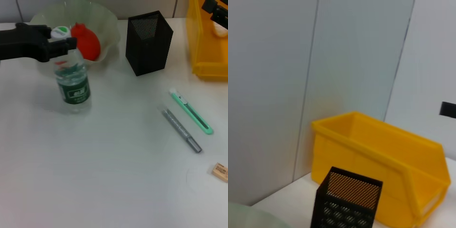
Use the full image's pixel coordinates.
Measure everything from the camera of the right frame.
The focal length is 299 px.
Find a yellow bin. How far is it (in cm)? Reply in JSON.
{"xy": [379, 166], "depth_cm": 45.8}
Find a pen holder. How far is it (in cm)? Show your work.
Pixel: (348, 203)
Opposite edges: (315, 199), (374, 214)
Apparent span = sqrt((374 - 315)**2 + (214 - 199)**2) = 61 px
Actual span ~ 6.9 cm
Distance = focal length * actual span / apparent span = 299 * 6.9 / 61 = 33.8 cm
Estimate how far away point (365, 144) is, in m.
0.611
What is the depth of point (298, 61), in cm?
45.3
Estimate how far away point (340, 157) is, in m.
0.506
